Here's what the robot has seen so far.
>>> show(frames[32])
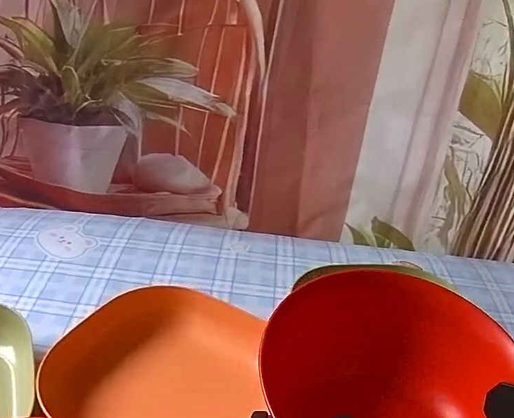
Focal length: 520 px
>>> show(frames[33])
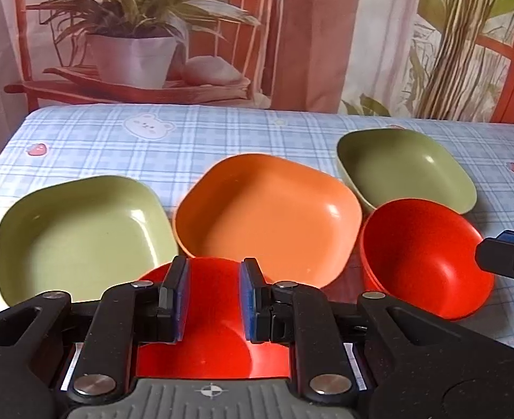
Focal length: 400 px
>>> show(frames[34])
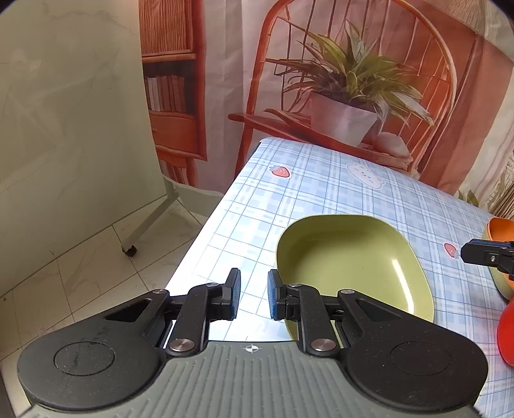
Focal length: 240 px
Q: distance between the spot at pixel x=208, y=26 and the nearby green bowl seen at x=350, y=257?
52.3 centimetres
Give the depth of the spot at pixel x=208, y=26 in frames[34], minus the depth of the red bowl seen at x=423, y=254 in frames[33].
5.7 centimetres
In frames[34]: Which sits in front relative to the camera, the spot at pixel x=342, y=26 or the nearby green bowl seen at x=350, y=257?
The nearby green bowl seen at x=350, y=257
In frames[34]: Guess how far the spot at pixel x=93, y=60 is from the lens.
48.0 centimetres
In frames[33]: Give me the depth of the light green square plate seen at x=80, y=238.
33.2 centimetres
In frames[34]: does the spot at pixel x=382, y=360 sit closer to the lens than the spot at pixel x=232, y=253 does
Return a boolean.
True
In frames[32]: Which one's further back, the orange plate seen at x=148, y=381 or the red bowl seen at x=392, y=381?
The orange plate
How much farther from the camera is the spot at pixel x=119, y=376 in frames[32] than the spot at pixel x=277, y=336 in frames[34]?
14.7 centimetres
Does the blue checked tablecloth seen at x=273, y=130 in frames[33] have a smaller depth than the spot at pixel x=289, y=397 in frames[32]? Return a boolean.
False
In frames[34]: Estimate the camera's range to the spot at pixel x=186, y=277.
21.5 centimetres
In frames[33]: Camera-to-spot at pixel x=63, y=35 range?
53.0 centimetres
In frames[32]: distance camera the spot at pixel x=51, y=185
61.8 centimetres
